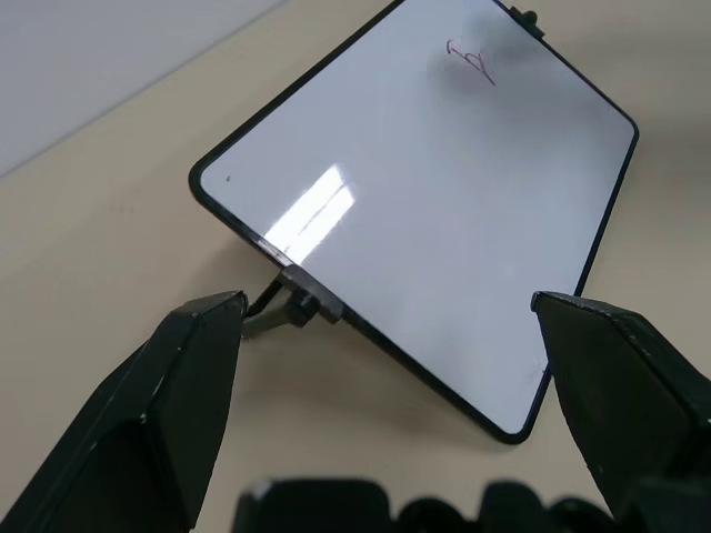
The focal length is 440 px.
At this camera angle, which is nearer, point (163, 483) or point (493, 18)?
point (163, 483)

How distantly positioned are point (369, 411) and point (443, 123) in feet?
0.557

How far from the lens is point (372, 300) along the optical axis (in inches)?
8.00

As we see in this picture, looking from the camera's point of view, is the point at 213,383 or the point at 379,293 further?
the point at 379,293

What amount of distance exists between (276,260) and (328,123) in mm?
82

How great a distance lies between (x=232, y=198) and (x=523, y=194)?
0.556 feet

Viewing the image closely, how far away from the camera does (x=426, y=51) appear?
0.275 m

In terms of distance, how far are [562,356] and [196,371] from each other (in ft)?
0.237

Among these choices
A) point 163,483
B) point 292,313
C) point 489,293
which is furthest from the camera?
point 489,293

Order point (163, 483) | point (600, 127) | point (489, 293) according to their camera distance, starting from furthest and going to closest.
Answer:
1. point (600, 127)
2. point (489, 293)
3. point (163, 483)

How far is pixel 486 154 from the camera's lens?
26.3 centimetres

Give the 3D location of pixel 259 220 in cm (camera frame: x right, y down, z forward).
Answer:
(-4.3, -2.2, 19.7)

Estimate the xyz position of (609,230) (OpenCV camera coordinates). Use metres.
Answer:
(0.162, -0.025, 0.277)

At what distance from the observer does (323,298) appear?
0.192 m

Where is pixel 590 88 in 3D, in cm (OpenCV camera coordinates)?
(17.5, -13.6, 32.4)

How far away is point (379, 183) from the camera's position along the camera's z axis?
8.94 inches

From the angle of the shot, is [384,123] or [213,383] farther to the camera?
[384,123]

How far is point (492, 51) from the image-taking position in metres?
0.300

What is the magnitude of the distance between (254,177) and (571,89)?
0.819 ft

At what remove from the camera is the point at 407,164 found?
0.780 ft

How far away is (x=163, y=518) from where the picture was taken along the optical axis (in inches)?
2.59

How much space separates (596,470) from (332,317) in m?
0.128

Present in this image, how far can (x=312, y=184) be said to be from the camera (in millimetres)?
213
